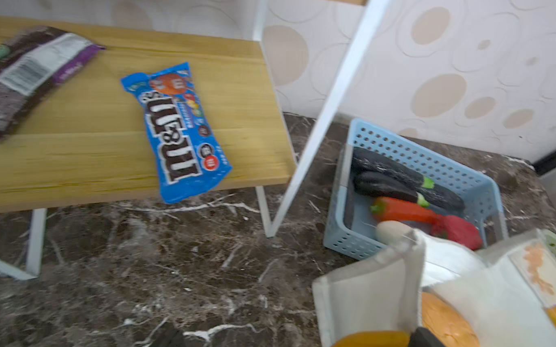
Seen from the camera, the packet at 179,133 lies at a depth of 24.4 centimetres.
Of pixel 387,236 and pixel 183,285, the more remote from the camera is pixel 387,236.
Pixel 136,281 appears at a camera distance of 34.4 centimetres.
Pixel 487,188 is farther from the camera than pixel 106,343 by 17.3 centimetres.
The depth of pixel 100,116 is 26.1 centimetres.
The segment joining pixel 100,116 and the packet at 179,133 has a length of 7.9 centimetres.
